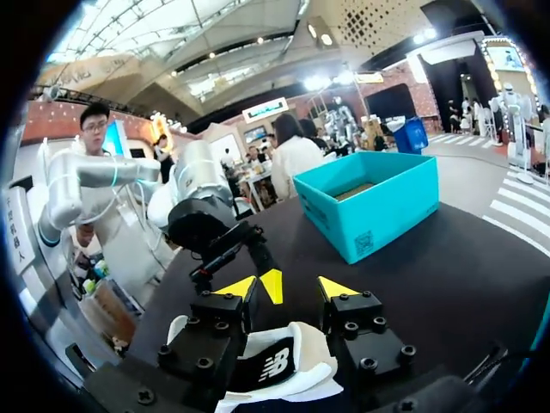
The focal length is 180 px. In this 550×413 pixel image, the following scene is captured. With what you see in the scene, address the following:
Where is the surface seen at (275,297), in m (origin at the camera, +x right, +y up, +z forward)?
(-0.013, -0.093, 0.182)

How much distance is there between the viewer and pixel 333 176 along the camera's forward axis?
0.654 metres

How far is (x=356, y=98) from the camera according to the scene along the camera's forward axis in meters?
4.859

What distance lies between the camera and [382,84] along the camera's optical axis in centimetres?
433.3

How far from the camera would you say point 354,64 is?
4.329m

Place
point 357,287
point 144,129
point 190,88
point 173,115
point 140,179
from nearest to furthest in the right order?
point 357,287, point 140,179, point 144,129, point 190,88, point 173,115

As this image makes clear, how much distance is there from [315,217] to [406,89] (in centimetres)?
668.0

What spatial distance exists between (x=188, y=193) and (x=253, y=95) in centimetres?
720.4

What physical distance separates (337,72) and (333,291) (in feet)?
23.056

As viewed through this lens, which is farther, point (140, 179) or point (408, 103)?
point (408, 103)

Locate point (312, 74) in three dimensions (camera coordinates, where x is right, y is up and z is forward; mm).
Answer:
(902, 4905, 5078)

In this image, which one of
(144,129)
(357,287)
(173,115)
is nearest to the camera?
(357,287)

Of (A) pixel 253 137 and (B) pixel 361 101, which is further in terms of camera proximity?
(A) pixel 253 137

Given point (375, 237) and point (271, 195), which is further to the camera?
point (271, 195)

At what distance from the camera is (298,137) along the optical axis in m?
1.206

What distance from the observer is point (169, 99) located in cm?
421.0

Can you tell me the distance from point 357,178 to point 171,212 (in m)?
0.653

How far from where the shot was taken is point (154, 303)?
0.433 metres

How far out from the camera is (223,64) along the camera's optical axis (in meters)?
4.282

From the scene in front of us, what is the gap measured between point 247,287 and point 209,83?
23.398ft

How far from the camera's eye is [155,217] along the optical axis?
31.1 cm

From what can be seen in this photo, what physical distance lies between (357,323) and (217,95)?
741.2cm

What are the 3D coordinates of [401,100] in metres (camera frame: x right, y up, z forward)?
(3.810, 3.704, 4.274)
